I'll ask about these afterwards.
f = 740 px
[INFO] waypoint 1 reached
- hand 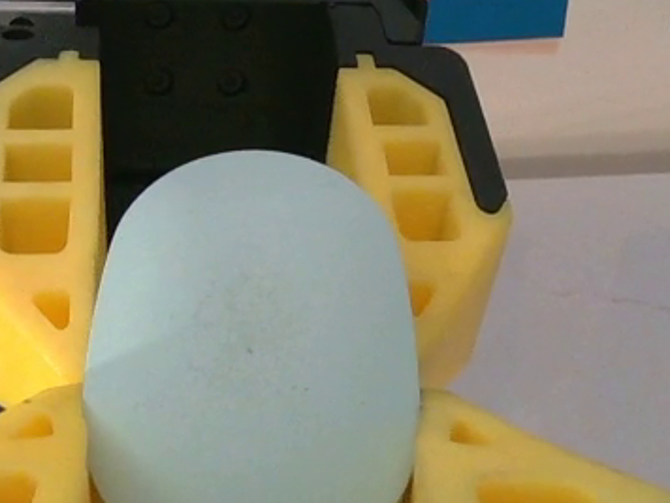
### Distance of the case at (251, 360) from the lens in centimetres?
~8.5 centimetres

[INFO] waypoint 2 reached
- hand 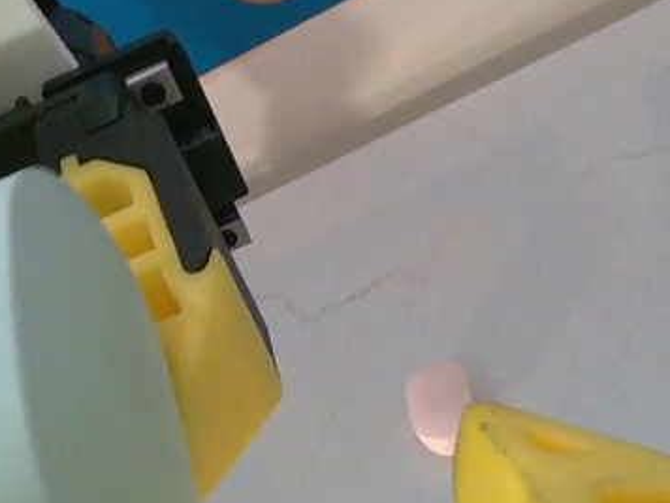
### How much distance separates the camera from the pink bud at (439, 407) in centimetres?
~47.4 centimetres

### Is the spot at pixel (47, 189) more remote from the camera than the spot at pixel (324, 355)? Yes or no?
No

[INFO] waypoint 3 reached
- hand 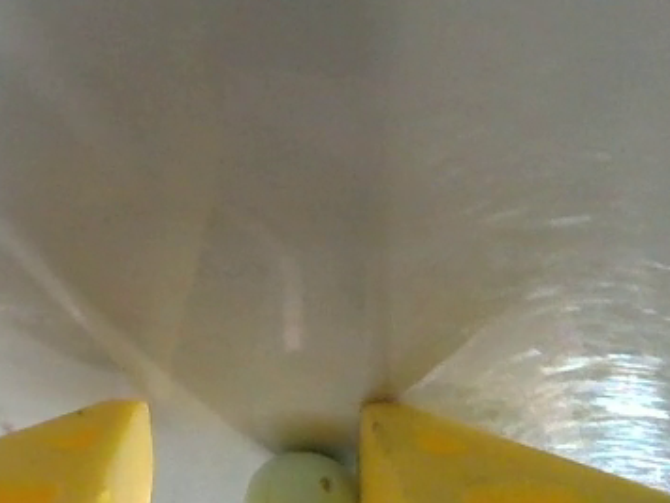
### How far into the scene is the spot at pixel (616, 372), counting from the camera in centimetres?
~8.6 centimetres

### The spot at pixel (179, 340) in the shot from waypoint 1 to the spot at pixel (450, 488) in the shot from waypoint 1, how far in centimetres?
~3.3 centimetres

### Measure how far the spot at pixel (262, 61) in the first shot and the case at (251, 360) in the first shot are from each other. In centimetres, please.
~8.8 centimetres

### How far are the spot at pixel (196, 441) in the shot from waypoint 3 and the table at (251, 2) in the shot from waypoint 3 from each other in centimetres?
~6.9 centimetres

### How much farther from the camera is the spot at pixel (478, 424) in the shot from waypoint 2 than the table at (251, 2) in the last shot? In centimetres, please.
4.2 centimetres

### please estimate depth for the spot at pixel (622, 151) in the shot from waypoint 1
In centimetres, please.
~84.3 centimetres

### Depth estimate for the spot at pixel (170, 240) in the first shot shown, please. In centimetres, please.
~9.0 centimetres

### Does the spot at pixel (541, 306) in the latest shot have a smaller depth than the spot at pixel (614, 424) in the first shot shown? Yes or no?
Yes

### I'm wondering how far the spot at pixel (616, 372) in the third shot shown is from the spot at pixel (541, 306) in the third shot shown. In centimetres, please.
~1.6 centimetres

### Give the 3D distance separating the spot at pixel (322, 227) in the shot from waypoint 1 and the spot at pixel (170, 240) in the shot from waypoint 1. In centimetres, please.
~1.9 centimetres

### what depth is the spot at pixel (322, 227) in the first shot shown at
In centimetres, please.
~9.4 centimetres

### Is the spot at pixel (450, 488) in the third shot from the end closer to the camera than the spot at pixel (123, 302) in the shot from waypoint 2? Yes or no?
Yes

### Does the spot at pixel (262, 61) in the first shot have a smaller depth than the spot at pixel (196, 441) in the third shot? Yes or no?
No

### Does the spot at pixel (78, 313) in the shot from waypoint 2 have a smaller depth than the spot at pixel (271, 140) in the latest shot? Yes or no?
No

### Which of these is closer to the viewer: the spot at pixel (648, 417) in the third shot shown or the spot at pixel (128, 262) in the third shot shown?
The spot at pixel (128, 262) in the third shot shown

